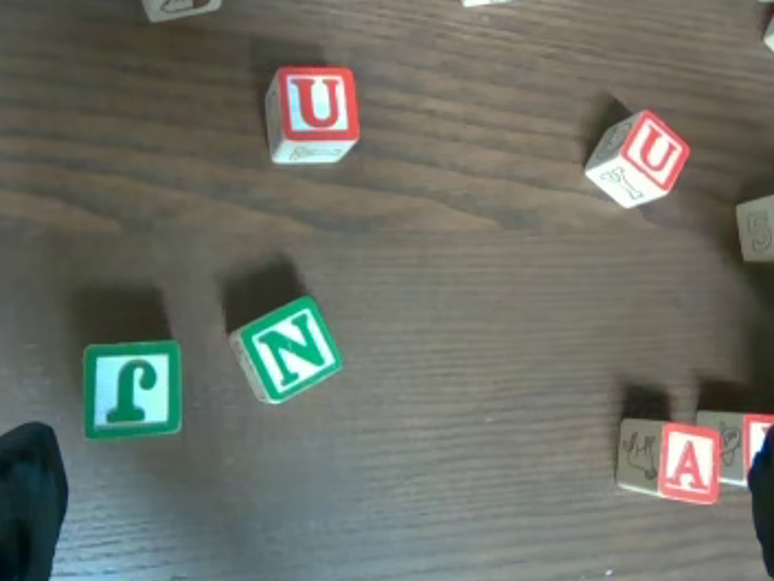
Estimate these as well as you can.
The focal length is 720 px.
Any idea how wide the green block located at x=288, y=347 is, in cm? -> 3.1 cm
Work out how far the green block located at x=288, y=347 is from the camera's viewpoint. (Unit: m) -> 0.252 m
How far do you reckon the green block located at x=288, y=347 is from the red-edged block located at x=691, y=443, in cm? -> 17.7 cm
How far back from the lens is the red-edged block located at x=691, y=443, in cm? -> 30.0 cm
